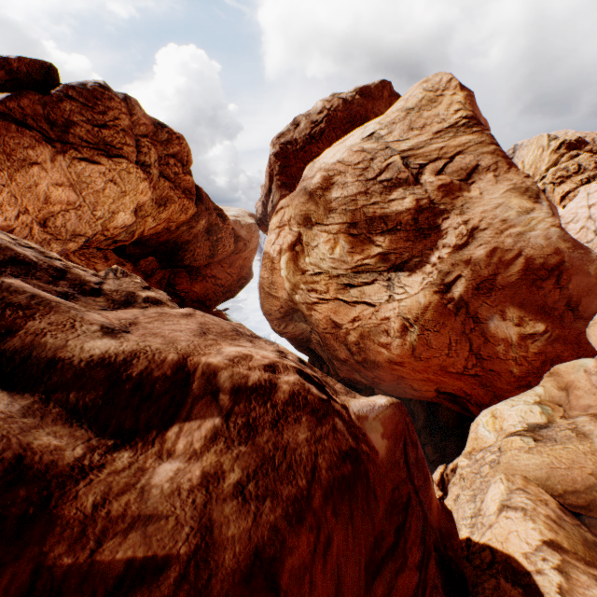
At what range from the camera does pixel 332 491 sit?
466 centimetres

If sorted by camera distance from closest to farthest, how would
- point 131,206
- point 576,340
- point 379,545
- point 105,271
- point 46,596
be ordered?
point 46,596
point 379,545
point 105,271
point 576,340
point 131,206

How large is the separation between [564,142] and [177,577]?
85708 mm

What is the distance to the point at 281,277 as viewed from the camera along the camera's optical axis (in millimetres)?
26578

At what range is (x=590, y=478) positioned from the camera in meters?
9.78

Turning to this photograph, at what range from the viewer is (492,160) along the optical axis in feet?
74.4

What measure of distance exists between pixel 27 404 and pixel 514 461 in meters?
15.8

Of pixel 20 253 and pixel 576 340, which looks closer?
pixel 20 253

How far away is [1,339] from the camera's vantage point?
4555 mm

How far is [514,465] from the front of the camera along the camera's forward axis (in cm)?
1213

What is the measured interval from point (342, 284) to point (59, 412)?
68.4 ft

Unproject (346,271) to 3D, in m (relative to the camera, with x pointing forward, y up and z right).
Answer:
(23.73, 2.11, 3.82)

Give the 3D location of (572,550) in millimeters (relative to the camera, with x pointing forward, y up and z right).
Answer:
(7223, -6105, 6625)

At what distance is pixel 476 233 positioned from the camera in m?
20.1

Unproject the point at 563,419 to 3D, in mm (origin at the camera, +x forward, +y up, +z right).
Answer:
(12398, -5017, 11023)

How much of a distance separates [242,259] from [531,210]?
3655 cm

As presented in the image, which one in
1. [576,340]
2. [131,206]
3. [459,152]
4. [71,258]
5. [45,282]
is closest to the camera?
[45,282]

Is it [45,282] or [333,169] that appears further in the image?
[333,169]

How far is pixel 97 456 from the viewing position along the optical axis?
12.8 feet

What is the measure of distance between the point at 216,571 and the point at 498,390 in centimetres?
2165

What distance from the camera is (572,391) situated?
41.8 ft

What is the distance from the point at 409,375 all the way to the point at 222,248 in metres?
28.0

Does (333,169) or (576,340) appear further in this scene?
(333,169)
